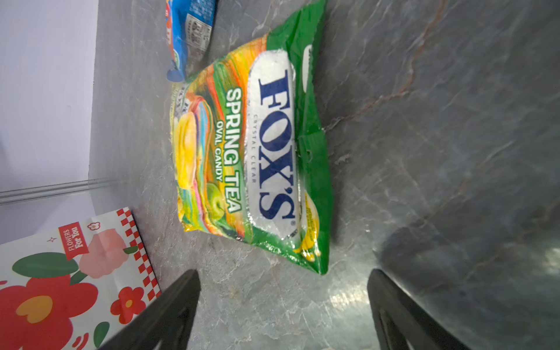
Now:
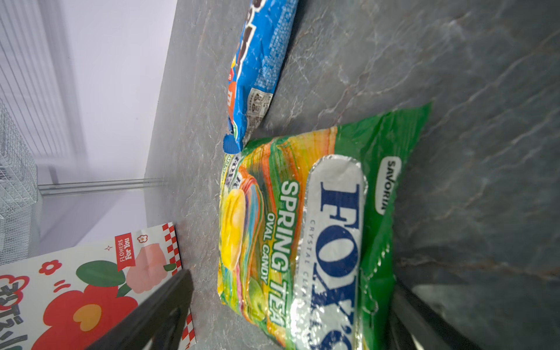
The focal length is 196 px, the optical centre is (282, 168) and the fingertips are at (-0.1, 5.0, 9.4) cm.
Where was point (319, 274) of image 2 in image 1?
[264, 153]
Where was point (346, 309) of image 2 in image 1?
[286, 174]
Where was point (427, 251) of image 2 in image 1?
[338, 113]
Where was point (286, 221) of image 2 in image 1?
[233, 123]
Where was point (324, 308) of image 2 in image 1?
[270, 179]
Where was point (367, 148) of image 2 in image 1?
[291, 39]
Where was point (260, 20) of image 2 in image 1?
out of view
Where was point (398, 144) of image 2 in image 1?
[312, 30]
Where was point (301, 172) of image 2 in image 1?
[242, 77]
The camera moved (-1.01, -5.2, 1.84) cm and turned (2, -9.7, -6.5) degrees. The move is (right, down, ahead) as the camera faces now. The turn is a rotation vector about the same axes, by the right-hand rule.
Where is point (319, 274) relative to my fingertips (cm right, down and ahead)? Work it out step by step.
Same point in image 1: (264, 153)
Lens distortion: small
Without the rotation = (264, 153) rotated by (-2, 9.7, 6.5) degrees = (299, 160)
Shift in y = 160 - 274 = -114 px
Pixels from centre = 160 - 168 = -8 px
Depth = (focal length * move down - pixels from centre * move ahead) / shift = (196 * (-5.2) - (-8) * 1.84) / (-114) = (-1019.2 - (-14.72)) / (-114) = -1004.48 / (-114) = 8.8 cm
Right of the camera: about 1.6 cm
Down from the camera: about 4.5 cm
From the fingertips = (right, down, depth) - fingertips = (1.6, 4.5, 8.8) - (-0.1, 5.0, 9.4) = (1.7, -0.5, -0.6) cm
Would the fingertips close on that exact spot? yes
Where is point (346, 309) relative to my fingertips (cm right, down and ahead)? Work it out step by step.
Same point in image 1: (286, 174)
Lens distortion: small
Without the rotation = (286, 174) rotated by (-2, 9.7, 6.5) degrees = (318, 183)
Shift in y = 183 - 309 = -126 px
Pixels from centre = 183 - 168 = 15 px
Depth = (focal length * move down - pixels from centre * move ahead) / shift = (196 * (-5.2) - 15 * 1.84) / (-126) = (-1019.2 - 27.6) / (-126) = -1046.8 / (-126) = 8.3 cm
Right of the camera: about 2.7 cm
Down from the camera: about 5.6 cm
From the fingertips = (right, down, depth) - fingertips = (2.7, 5.6, 8.3) - (-0.1, 5.0, 9.4) = (2.8, 0.6, -1.1) cm
Would the fingertips close on that exact spot? maybe
